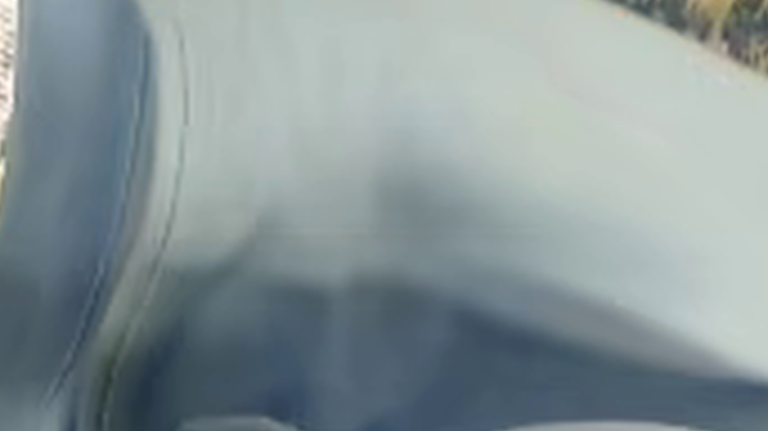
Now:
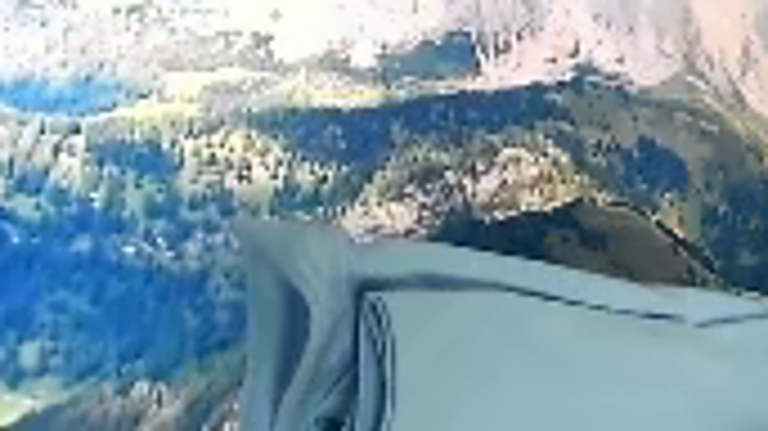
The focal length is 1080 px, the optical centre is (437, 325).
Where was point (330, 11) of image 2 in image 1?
out of view
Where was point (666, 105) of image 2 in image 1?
out of view
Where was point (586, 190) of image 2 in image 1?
out of view
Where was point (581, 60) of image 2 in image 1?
out of view
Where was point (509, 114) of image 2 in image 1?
out of view
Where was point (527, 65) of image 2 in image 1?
out of view
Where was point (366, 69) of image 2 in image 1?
out of view
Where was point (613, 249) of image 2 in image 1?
out of view
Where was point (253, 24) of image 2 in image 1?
out of view
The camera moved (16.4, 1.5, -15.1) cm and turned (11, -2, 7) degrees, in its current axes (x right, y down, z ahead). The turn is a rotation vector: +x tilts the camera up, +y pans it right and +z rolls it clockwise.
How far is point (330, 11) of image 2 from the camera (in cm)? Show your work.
Match in image 1: out of view, so can't triangulate
Depth by eye ~ 48.7 cm
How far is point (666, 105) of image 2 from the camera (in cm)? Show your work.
Match in image 1: out of view, so can't triangulate
Depth by eye ~ 60.1 cm
